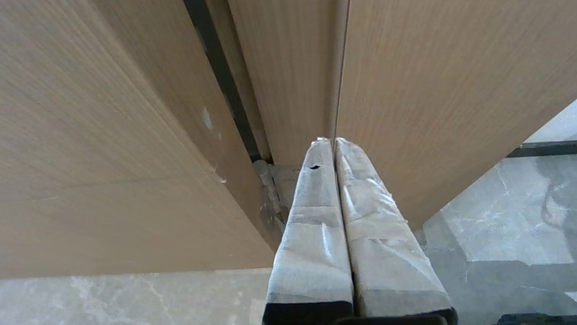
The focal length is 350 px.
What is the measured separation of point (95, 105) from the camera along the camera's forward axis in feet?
0.482

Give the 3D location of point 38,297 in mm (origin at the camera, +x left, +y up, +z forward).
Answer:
(461, -248, 657)

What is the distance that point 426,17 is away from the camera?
17.4 centimetres

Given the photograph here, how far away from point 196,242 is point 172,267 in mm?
240

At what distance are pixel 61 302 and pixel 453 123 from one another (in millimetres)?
723

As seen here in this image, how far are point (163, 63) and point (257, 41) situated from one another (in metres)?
0.079

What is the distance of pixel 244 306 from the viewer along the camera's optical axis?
63.4 cm

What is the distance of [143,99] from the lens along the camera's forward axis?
14.4 centimetres

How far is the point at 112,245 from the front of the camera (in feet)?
1.363

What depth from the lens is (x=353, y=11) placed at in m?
0.171

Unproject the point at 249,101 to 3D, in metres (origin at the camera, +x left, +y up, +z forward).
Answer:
(0.030, 0.046, 0.273)

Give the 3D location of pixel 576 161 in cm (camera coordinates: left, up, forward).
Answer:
(-61.1, 0.2, 71.6)

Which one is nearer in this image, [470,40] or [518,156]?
[470,40]

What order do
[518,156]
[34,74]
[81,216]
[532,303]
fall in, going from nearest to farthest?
[34,74], [81,216], [532,303], [518,156]

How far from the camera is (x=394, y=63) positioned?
208 millimetres

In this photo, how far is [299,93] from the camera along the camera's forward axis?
0.259m

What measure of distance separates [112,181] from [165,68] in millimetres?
113

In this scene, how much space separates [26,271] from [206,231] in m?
0.423

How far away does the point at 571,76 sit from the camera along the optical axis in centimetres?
22.1

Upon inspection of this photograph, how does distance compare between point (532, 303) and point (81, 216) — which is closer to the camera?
point (81, 216)

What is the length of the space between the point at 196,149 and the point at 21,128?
7.7 cm

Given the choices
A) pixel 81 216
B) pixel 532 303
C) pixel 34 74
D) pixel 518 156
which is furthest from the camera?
pixel 518 156

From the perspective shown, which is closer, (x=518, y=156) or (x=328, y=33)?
(x=328, y=33)
